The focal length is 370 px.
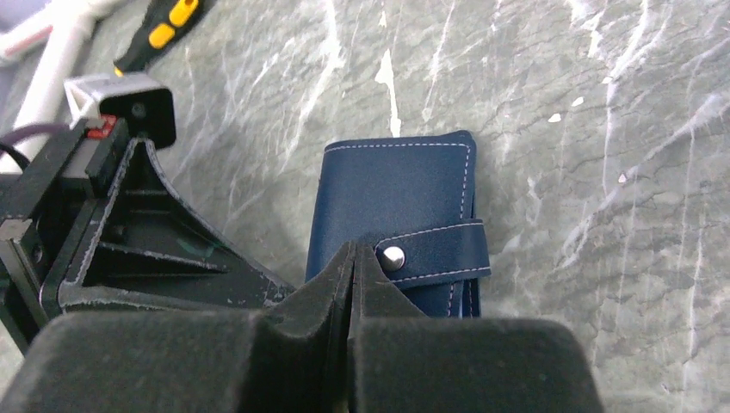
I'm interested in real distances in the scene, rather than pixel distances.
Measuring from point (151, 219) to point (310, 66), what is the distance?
0.396ft

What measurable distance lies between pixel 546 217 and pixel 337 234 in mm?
81

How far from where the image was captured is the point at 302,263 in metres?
0.179

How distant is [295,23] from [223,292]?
0.576 feet

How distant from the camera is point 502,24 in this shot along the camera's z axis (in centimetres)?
17.3

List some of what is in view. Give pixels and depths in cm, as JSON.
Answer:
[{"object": "dark blue wallet", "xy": [397, 194], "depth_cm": 14.8}]

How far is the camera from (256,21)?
254mm

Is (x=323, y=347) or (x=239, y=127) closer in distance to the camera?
(x=323, y=347)

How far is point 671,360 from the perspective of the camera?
0.371 ft

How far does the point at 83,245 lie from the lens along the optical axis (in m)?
0.127

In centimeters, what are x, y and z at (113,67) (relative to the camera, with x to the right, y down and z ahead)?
(-23.3, -12.4, 33.3)

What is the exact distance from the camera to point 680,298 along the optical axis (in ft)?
0.382

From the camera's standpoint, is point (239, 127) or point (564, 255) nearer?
point (564, 255)

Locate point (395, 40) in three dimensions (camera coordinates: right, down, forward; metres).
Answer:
(0.013, -0.087, 0.197)

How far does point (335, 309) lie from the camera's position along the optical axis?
0.083 metres

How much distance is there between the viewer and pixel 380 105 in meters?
0.188

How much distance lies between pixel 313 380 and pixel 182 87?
0.899 ft

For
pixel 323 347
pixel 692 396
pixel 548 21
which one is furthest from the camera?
pixel 548 21
